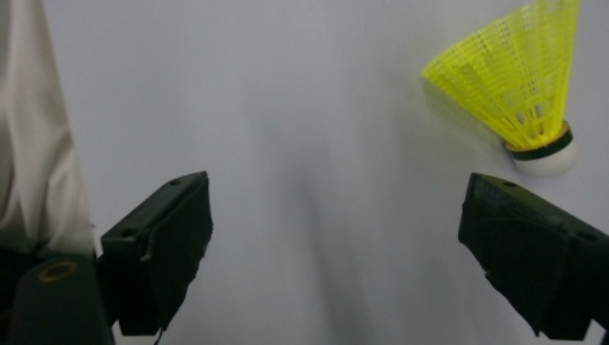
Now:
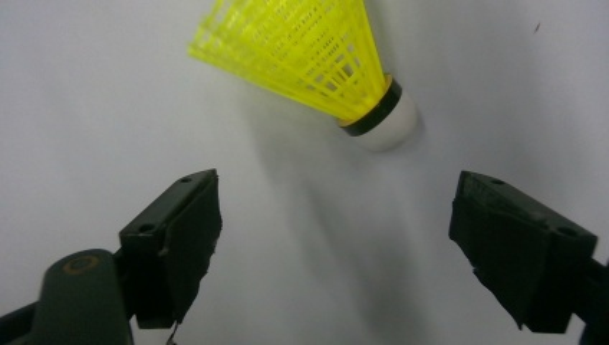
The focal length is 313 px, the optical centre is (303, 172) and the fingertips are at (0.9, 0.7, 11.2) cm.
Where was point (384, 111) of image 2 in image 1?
[553, 149]
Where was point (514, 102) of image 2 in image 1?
out of view
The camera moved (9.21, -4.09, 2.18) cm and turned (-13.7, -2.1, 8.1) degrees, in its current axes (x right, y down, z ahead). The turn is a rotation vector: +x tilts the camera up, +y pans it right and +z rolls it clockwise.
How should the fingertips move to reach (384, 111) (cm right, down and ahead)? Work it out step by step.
Same point in image 1: (553, 149)
Lens distortion: small
Without the rotation = (553, 149) rotated by (13.7, 2.1, -8.1) degrees = (577, 29)
Disparity in x = 577 - 384 = 193 px
Pixels from centre = 577 - 303 = 274 px
Depth = (focal length * move right - pixels from centre * move ahead) / disparity = (313 * 9.21 - 274 * 2.18) / 193 = (2882.73 - 597.32) / 193 = 2285.41 / 193 = 11.8 cm
Right of the camera = (x - centre x) * depth / focal length = (384 - 303) * 11.8 / 313 = 3.1 cm
Down from the camera = (y - centre y) * depth / focal length = (111 - 172) * 11.8 / 313 = -2.3 cm
Offset = (right, down, depth) - fingertips = (3.1, -2.3, 11.8) - (0.9, 0.7, 11.2) = (2.2, -3.0, 0.6) cm
Would the fingertips close on that exact spot? no
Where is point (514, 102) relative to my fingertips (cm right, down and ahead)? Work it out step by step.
Same point in image 1: out of view, so can't triangulate
Estimated depth ~ 13.1 cm
Right of the camera = (x - centre x) * depth / focal length = (514 - 303) * 13.1 / 313 = 8.8 cm
Down from the camera = (y - centre y) * depth / focal length = (102 - 172) * 13.1 / 313 = -2.9 cm
Offset = (right, down, depth) - fingertips = (8.8, -2.9, 13.1) - (0.9, 0.7, 11.2) = (7.9, -3.6, 1.9) cm
Would the fingertips close on that exact spot? no
